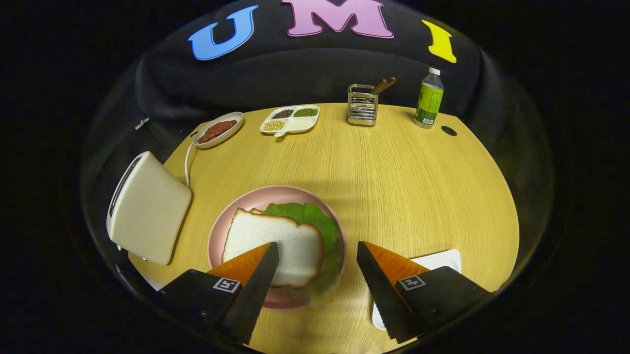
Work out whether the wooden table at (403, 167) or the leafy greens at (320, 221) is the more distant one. wooden table
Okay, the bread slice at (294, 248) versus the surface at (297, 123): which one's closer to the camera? bread slice at (294, 248)
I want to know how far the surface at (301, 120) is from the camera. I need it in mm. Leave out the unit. 395
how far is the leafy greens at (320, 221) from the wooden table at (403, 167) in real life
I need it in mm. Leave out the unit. 195
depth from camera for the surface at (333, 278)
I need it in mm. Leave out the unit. 151
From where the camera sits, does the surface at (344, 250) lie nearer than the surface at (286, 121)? Yes.
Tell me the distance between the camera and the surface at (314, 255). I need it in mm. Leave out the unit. 166
